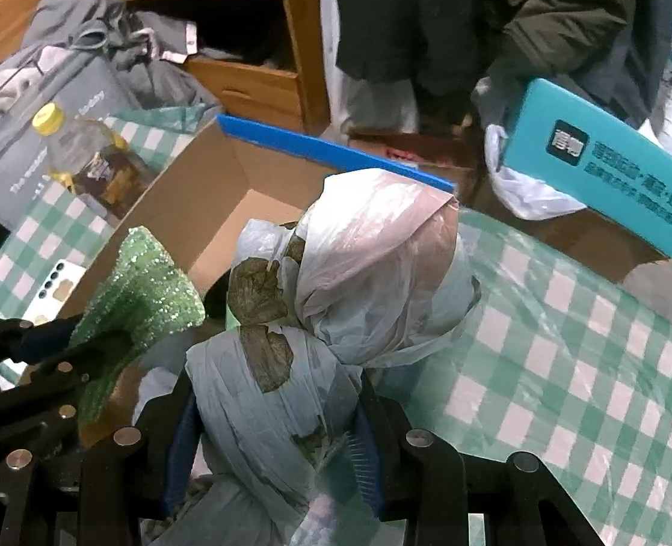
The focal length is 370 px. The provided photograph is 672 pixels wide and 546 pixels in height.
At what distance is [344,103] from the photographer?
694mm

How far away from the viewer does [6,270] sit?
37.5 cm

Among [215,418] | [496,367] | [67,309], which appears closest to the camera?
[215,418]

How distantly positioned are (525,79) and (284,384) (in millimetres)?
468

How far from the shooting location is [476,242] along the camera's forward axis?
0.343 m

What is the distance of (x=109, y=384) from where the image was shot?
0.173 m

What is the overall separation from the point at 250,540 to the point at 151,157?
1.582 feet

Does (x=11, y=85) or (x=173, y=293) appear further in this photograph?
(x=11, y=85)

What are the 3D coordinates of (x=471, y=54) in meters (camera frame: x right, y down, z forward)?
(0.211, -0.312, 0.448)

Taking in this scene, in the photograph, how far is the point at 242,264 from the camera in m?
0.102

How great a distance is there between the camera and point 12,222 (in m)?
0.429

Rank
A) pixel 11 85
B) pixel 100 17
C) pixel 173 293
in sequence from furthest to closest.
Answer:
1. pixel 100 17
2. pixel 11 85
3. pixel 173 293

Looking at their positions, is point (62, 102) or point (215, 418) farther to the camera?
point (62, 102)

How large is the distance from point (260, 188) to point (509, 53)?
363mm

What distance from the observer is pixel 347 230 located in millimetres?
99

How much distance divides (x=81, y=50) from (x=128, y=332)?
1.773 feet

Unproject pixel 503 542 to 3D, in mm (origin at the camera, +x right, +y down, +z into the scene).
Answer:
(35, 51, 53)

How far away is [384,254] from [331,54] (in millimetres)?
635

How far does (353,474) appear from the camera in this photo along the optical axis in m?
0.264

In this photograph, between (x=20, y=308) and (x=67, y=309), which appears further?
(x=20, y=308)

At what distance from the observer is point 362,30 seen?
45.4 cm

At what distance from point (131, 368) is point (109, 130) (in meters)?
0.240

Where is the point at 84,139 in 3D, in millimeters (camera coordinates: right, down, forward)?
(-226, -127, 268)
